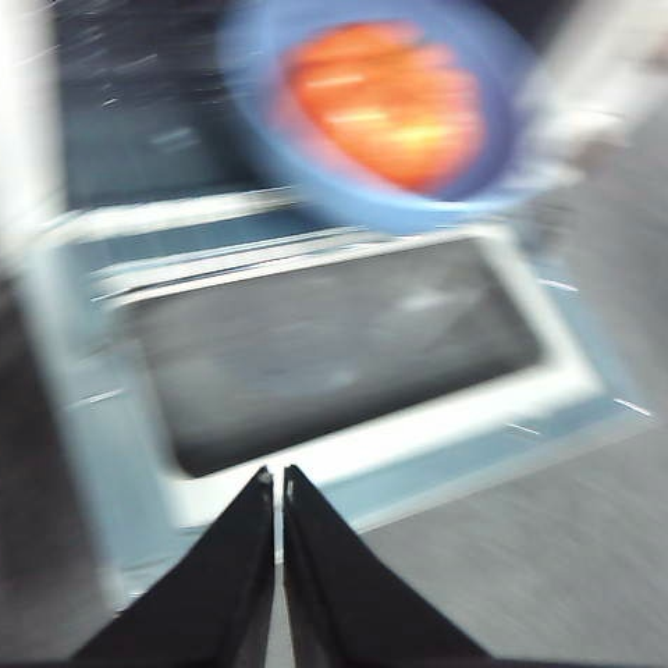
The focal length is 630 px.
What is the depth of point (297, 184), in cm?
28.6
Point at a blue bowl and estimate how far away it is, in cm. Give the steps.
Position in the image: (263, 28)
Edge pixels: (240, 116), (532, 116)
Size in pixels = 532 − 240 = 292 px
Physical size ≈ 14.9 cm
Depth = focal length × physical size ÷ size in pixels = 630 × 14.9 ÷ 292 = 32.1 cm
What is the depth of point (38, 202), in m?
0.259
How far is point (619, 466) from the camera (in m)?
0.375
